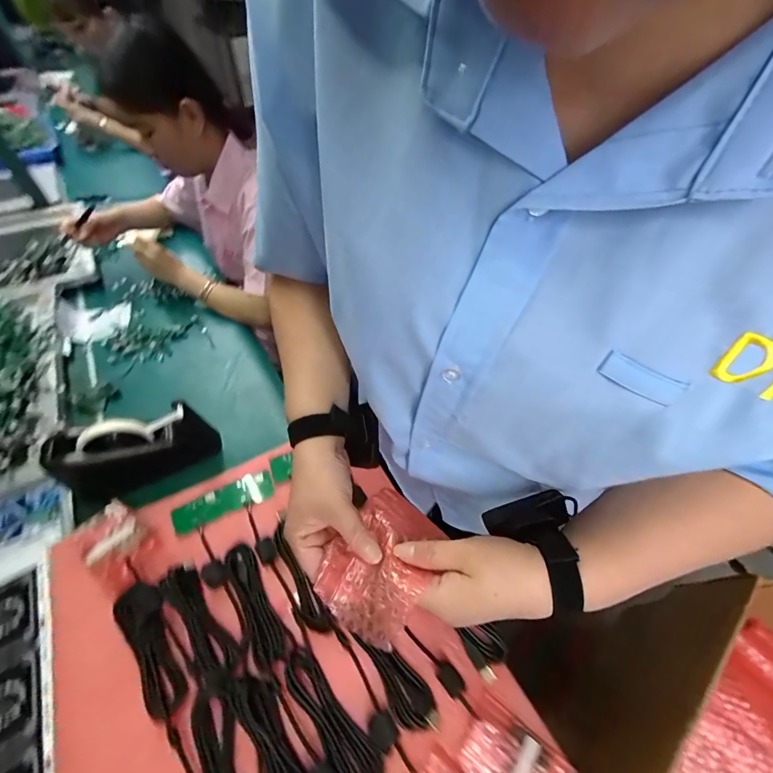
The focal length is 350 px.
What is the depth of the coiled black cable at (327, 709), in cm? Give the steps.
Edges: (291, 652), (371, 772)
Physical size ~ 15.4 cm
Size in the image = sqrt((371 - 291)**2 + (772 - 652)**2) = 144 px
Distance = focal length * physical size / size in the image = 350 * 15.4 / 144 = 37.4 cm
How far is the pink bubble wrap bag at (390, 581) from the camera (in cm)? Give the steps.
Edges: (414, 506), (340, 626)
Physical size ~ 11.9 cm
Size in the image = sqrt((414 - 340)**2 + (626 - 506)**2) = 141 px
Distance = focal length * physical size / size in the image = 350 * 11.9 / 141 = 29.5 cm
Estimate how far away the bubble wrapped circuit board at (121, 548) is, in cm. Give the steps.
Edges: (91, 517), (140, 579)
Physical size ~ 10.2 cm
Size in the image = sqrt((140 - 91)**2 + (579 - 517)**2) = 79 px
Distance = focal length * physical size / size in the image = 350 * 10.2 / 79 = 45.2 cm
